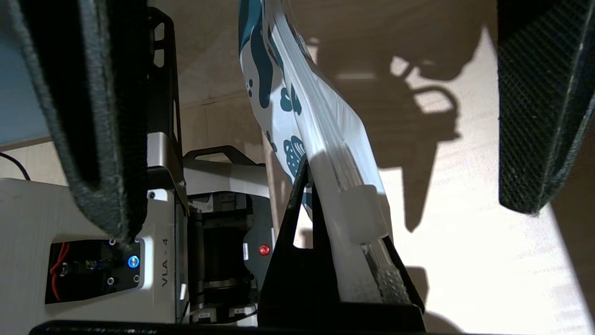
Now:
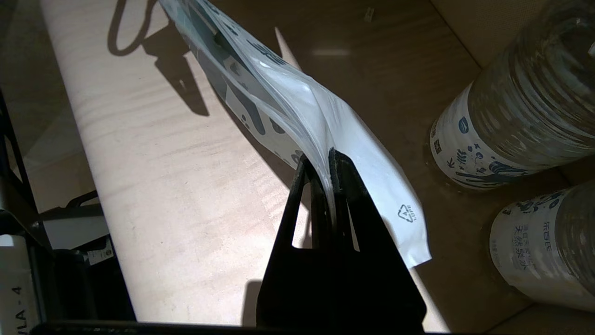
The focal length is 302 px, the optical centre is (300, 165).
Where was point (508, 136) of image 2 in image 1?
out of view
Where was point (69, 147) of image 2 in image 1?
[190, 98]
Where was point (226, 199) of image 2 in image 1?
[405, 247]
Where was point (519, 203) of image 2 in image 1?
out of view
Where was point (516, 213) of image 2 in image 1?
out of view
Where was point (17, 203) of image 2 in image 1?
[173, 162]
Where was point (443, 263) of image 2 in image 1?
out of view
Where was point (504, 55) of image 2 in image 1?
out of view
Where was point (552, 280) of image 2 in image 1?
out of view
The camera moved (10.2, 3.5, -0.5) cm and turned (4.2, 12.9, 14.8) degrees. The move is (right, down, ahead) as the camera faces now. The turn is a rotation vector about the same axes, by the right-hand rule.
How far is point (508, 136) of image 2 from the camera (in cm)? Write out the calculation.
In image 1: out of view, so can't triangulate
Depth by eye ≈ 15.3 cm
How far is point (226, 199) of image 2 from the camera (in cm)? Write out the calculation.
In image 1: (405, 247)
Lens distortion: small
Without the rotation = (405, 247) rotated by (-4.2, -12.9, -14.8) degrees = (354, 245)
Disparity in x = 354 − 226 = 128 px
Pixels from centre = 354 − 300 = 54 px
Depth = (focal length × move right − pixels from centre × move ahead) / disparity = (302 × 10.2 − 54 × (-0.5)) / 128 = (3080.4 − (-27)) / 128 = 3107.4 / 128 = 24.3 cm
